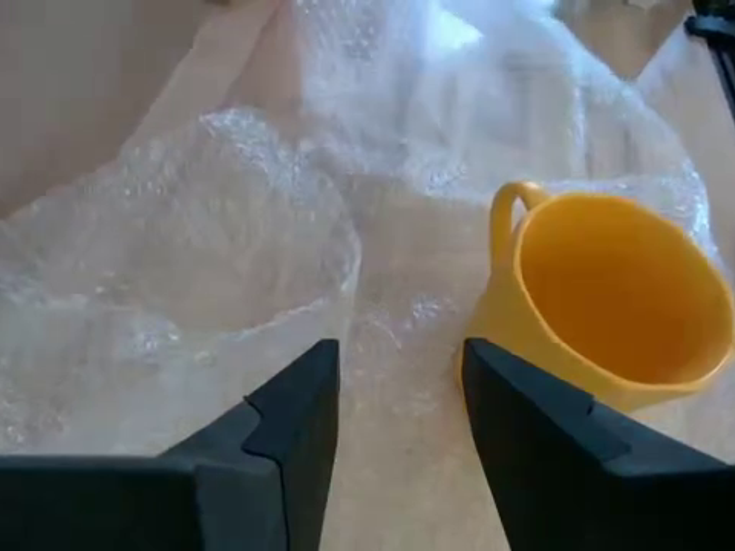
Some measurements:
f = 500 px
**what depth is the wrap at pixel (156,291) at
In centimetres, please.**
26.2 cm.

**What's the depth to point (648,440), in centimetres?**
6.5 cm.

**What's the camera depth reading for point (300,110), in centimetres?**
35.9 cm.

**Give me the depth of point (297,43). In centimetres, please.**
40.3 cm.

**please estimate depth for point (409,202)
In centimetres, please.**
33.0 cm.

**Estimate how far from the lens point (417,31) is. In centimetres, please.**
44.3 cm.

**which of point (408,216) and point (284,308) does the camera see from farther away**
Point (408,216).

